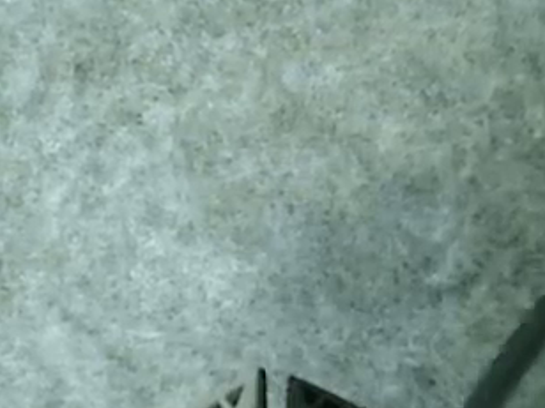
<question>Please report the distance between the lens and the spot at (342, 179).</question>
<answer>about 119 millimeters</answer>
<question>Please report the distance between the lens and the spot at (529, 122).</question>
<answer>about 115 millimeters</answer>
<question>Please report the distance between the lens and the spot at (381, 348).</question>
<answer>about 118 millimeters</answer>
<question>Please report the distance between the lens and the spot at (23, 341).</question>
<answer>about 128 millimeters</answer>
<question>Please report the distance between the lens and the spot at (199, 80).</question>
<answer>about 124 millimeters</answer>
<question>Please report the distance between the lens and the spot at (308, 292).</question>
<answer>about 120 millimeters</answer>
